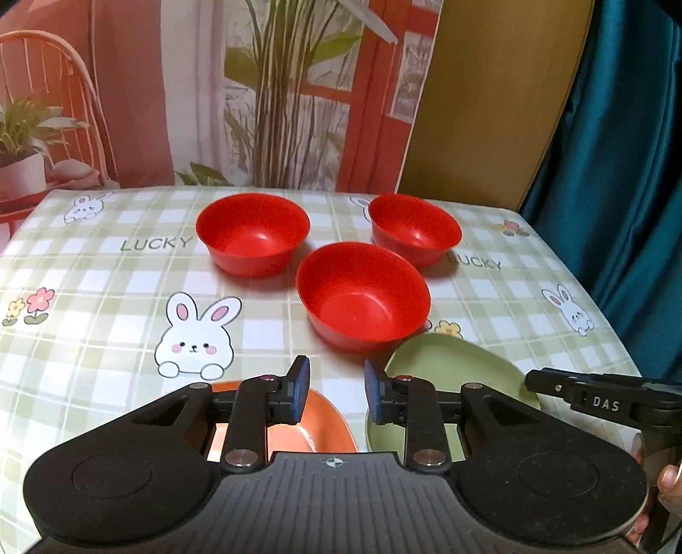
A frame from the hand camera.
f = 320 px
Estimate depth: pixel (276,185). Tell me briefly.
The camera is separated from pixel (276,185) by 52.4 centimeters.
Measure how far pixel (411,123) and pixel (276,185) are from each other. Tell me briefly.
Straight-line distance, pixel (411,123) to pixel (276,185): 25.0 centimeters.
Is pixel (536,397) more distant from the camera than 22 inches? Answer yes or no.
No.
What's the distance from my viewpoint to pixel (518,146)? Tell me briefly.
Looking through the camera, pixel (518,146) is about 49.9 centimeters away.
